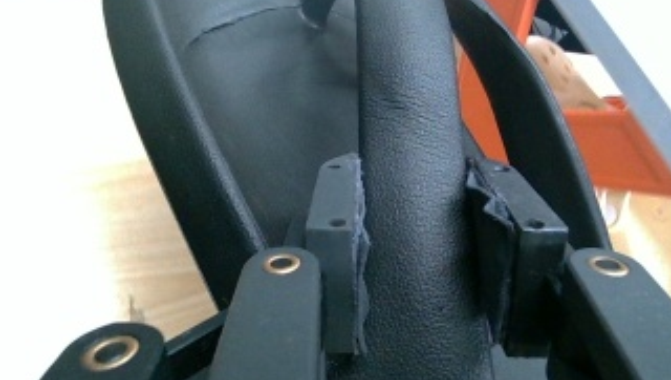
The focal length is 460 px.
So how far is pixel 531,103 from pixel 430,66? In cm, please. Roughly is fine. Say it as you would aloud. six centimetres
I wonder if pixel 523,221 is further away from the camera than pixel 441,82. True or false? false
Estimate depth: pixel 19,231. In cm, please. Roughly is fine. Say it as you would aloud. twenty centimetres
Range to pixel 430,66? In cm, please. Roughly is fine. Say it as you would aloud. eleven centimetres
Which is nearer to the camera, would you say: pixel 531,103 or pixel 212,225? pixel 212,225
